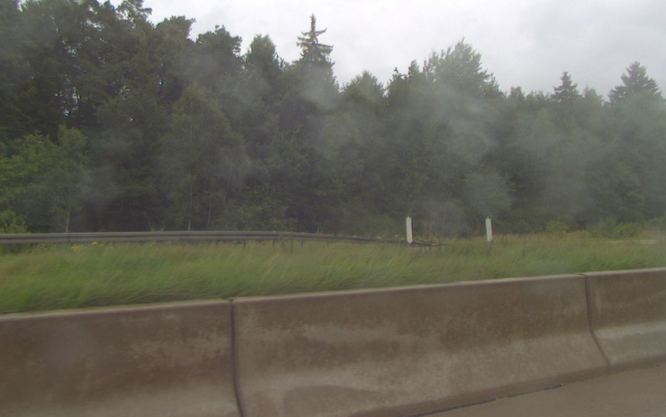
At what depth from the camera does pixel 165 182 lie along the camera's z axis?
49.0 meters

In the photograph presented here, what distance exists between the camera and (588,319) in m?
5.76

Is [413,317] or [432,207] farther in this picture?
[432,207]

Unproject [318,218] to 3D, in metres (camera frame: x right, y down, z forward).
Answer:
(-1.37, 0.84, 53.77)

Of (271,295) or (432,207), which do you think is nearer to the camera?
(271,295)

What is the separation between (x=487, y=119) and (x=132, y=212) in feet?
124

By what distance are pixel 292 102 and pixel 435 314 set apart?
2054 inches

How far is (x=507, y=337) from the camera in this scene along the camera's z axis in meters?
5.10

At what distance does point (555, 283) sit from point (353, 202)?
160 feet

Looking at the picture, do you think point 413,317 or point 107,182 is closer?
point 413,317

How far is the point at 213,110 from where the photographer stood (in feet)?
157

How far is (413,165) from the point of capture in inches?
2380

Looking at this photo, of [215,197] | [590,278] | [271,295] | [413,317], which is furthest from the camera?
[215,197]

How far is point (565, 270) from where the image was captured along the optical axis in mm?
5820

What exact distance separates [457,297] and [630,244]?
407cm

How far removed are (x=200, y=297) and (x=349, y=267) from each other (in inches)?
50.2

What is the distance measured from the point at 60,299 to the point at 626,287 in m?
5.16

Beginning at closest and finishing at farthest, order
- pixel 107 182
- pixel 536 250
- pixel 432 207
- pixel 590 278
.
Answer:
pixel 590 278 → pixel 536 250 → pixel 107 182 → pixel 432 207

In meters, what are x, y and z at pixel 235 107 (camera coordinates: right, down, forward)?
(-8.20, -8.10, 50.81)

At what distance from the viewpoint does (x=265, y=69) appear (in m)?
57.2

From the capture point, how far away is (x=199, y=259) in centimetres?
465

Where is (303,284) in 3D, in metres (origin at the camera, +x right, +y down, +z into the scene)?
(-0.21, 0.51, 4.27)

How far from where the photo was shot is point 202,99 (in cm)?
4755
